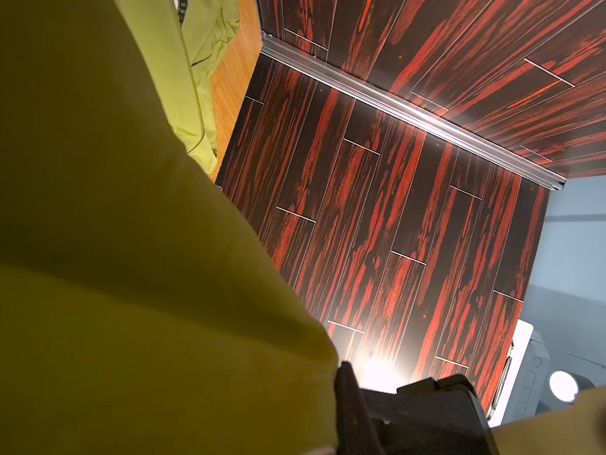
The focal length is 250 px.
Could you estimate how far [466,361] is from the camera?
69.7cm

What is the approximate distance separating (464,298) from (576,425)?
2.349ft

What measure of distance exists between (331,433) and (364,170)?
0.680 metres

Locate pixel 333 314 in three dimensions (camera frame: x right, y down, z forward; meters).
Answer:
(0.088, 0.224, 0.690)

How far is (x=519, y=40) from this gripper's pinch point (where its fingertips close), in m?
0.560

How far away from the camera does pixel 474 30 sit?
403 mm

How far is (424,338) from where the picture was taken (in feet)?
2.279

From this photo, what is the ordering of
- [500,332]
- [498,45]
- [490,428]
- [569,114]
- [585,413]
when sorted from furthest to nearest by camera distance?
1. [500,332]
2. [569,114]
3. [498,45]
4. [490,428]
5. [585,413]

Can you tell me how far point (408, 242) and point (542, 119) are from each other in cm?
39.4

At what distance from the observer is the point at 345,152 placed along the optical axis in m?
0.694

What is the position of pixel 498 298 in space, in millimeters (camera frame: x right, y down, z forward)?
(587, 198, 700)

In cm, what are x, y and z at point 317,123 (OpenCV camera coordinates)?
(4.4, -26.2, 69.3)

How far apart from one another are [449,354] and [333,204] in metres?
0.528

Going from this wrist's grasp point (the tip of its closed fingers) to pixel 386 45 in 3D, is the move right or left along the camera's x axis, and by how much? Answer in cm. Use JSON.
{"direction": "right", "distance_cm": 16.7}

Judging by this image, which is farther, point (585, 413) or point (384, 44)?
point (384, 44)

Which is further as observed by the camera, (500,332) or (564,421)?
(500,332)

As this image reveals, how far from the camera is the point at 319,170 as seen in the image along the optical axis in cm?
69.2

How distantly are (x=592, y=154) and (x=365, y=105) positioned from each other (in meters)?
0.564

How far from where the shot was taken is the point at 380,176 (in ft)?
2.285

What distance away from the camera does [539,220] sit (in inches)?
27.84

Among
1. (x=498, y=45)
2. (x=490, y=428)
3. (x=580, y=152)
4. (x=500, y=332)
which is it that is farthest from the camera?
(x=500, y=332)

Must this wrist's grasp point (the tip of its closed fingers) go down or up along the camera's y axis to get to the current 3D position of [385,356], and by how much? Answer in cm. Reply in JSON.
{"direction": "down", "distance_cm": 28.8}

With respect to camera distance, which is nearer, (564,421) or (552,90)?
(564,421)

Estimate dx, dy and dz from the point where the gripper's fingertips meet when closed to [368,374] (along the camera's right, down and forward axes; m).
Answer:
(0.176, 0.331, 0.599)

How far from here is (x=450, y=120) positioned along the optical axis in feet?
2.171

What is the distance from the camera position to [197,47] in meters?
0.312

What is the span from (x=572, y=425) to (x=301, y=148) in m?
0.667
